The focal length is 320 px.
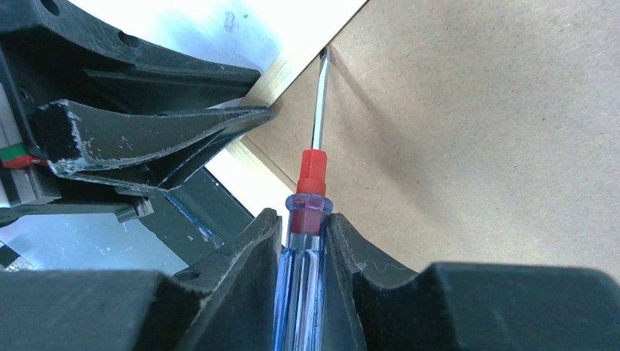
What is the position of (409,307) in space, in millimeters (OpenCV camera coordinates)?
(10, 13, 31)

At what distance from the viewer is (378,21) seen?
15.6 cm

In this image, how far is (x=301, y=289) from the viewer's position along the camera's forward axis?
0.115 m

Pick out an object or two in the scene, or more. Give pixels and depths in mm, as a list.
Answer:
- screwdriver (313, 172): 133 mm

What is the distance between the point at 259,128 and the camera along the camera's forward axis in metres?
0.218

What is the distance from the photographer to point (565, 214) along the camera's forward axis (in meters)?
0.177

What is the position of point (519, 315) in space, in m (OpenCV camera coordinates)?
(0.020, 0.014, 0.030)

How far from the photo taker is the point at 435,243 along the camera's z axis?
0.718ft

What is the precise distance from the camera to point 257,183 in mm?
249

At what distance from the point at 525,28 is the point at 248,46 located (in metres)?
0.142

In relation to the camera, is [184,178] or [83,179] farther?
[184,178]

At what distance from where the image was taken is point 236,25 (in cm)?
18.7

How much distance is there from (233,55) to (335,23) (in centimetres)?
6.9

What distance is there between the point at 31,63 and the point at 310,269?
0.118 m

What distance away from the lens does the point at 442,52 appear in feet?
0.505

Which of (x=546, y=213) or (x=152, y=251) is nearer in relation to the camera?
(x=546, y=213)

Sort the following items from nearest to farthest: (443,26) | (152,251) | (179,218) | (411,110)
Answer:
1. (443,26)
2. (411,110)
3. (179,218)
4. (152,251)

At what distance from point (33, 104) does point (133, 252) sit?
0.340 meters
